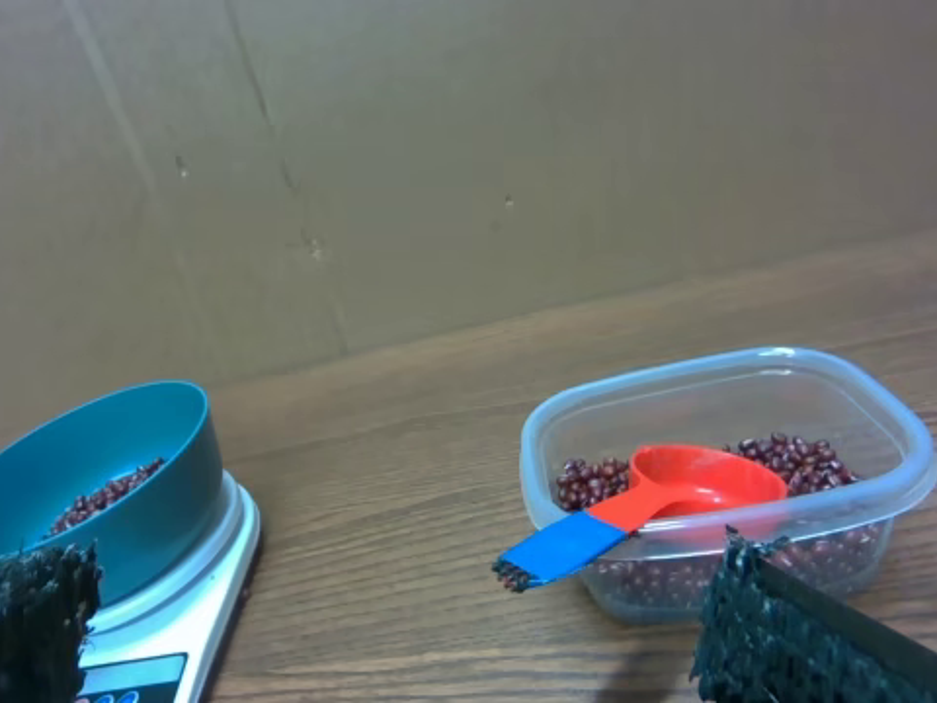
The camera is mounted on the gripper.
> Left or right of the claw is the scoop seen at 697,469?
right
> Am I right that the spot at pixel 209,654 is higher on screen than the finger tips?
no
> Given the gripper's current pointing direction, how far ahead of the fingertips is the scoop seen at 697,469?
185 mm
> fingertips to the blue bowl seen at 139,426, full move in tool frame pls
left by 192 mm / down by 168 mm / forward by 315 mm
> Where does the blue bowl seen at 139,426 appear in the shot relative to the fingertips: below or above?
above
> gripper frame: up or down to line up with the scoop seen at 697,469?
down
